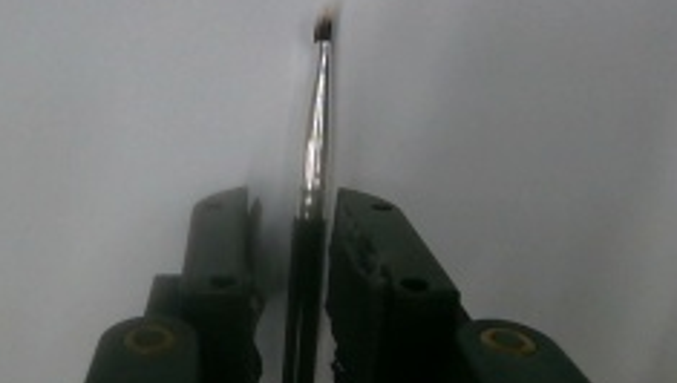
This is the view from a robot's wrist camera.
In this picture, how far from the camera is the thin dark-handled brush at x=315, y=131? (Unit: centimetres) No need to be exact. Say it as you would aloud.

Eleven centimetres.

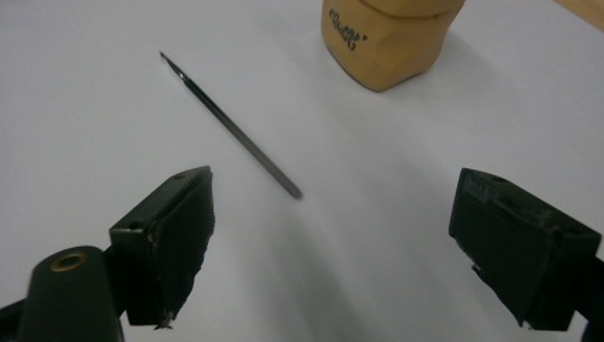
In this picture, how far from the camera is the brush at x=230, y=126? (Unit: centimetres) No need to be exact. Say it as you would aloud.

Twenty centimetres.

